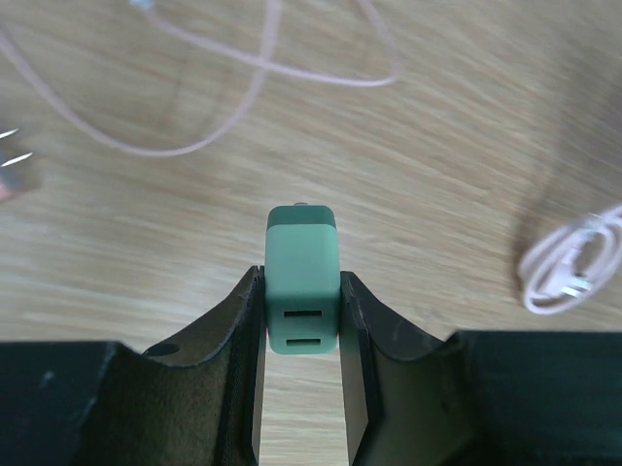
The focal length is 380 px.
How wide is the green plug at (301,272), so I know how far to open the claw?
approximately 1.0 inches
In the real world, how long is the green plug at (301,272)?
approximately 2.3 inches
